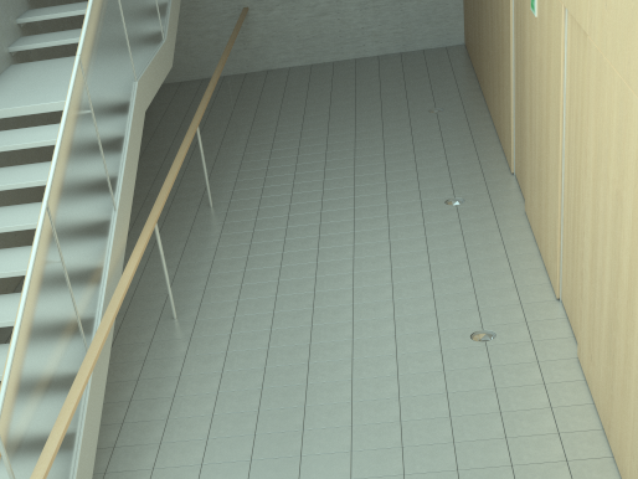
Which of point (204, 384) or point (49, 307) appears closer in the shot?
point (49, 307)

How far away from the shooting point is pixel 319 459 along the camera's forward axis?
657 cm

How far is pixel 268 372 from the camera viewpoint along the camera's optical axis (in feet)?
25.5

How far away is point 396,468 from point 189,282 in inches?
148

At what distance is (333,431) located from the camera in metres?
6.88

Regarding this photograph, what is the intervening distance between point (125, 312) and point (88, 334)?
2.38 m

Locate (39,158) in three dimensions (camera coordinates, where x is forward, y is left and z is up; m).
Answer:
(11.36, 2.84, 0.78)

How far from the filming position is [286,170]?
12256 mm

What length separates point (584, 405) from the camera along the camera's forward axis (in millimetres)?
6808

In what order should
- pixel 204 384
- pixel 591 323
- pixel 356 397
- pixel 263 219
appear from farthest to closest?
1. pixel 263 219
2. pixel 204 384
3. pixel 356 397
4. pixel 591 323

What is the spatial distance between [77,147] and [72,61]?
3722mm

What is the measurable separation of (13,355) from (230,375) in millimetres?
2615

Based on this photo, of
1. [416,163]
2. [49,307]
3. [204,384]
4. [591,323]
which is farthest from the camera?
[416,163]

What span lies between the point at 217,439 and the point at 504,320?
2456mm

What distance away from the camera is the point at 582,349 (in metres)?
7.19

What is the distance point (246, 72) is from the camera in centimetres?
1689

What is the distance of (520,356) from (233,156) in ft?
20.4

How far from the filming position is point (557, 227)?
26.7ft

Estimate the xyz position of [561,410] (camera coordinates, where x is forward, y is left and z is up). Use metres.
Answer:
(6.78, -1.56, -1.06)

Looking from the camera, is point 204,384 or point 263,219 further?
point 263,219

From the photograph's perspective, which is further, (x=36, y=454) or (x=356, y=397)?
(x=356, y=397)

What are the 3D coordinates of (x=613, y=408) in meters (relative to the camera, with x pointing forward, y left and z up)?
(6.16, -1.71, -0.96)

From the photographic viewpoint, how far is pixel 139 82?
30.4 feet
